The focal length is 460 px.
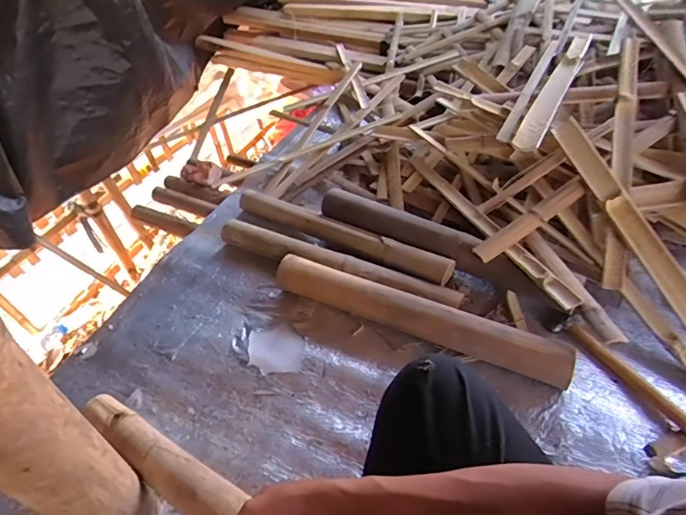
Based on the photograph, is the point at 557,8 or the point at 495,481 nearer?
the point at 495,481

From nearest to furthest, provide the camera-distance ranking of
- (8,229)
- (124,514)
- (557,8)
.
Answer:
1. (124,514)
2. (8,229)
3. (557,8)

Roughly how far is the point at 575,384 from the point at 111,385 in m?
0.768

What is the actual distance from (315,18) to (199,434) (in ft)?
4.626

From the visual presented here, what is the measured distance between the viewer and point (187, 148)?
5.756 ft

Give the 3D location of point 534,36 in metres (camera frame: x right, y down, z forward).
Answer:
(0.515, -0.595, 1.240)

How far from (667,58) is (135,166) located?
156.9cm

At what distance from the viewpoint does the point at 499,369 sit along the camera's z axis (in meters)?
0.748

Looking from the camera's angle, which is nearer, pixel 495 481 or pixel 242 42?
pixel 495 481

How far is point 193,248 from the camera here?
3.250 feet

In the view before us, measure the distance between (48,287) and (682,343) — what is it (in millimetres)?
1709

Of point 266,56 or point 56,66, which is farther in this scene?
point 266,56

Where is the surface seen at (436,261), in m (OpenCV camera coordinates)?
(0.175, 0.007, 0.861)

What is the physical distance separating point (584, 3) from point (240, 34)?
1.112 metres

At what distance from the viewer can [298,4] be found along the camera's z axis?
1.590m

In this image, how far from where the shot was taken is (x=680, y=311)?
2.574ft

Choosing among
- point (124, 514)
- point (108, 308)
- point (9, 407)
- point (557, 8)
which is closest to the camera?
point (9, 407)

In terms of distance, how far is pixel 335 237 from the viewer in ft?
3.078

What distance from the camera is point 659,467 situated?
63.3cm

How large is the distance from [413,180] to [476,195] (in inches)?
5.64

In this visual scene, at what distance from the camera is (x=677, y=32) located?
1.086 metres

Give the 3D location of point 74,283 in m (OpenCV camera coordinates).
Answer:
(-0.923, 0.090, 1.551)

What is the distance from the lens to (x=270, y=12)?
1.620 metres
